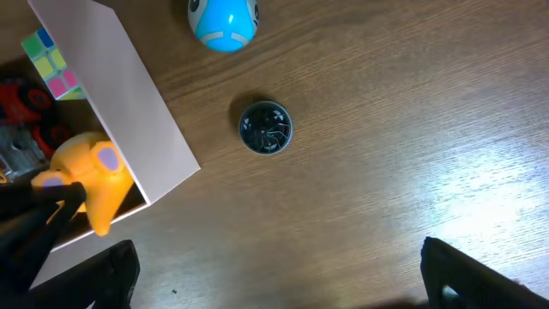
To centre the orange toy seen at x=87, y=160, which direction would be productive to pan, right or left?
Left
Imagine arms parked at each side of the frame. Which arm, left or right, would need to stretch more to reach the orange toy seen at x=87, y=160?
Right
